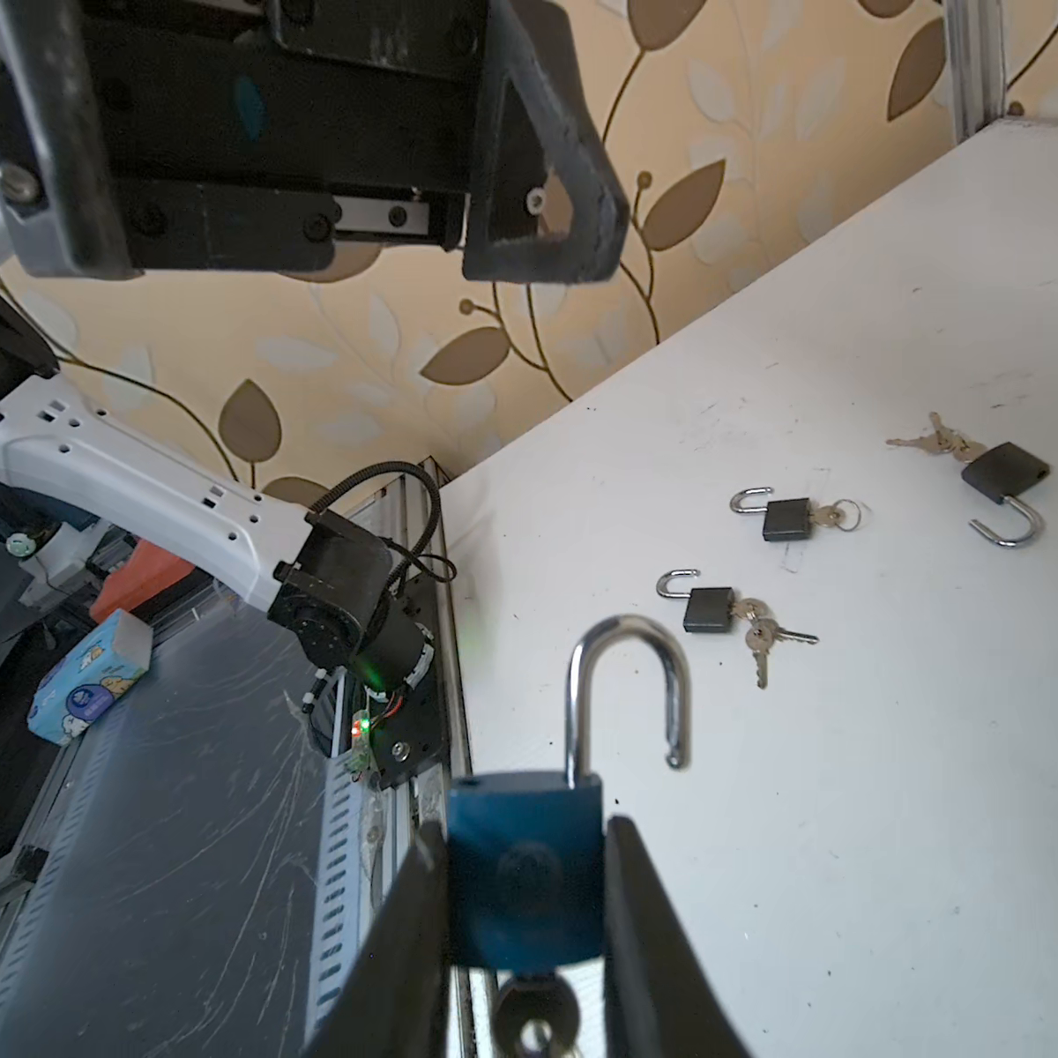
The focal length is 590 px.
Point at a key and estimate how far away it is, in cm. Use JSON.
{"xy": [532, 1017], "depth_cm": 8.8}
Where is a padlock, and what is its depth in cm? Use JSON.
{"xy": [525, 871], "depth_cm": 8.9}
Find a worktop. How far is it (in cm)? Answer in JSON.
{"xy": [1034, 778], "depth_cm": 26.8}
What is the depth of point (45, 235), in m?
0.12
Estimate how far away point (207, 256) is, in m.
0.15
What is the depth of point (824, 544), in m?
0.40
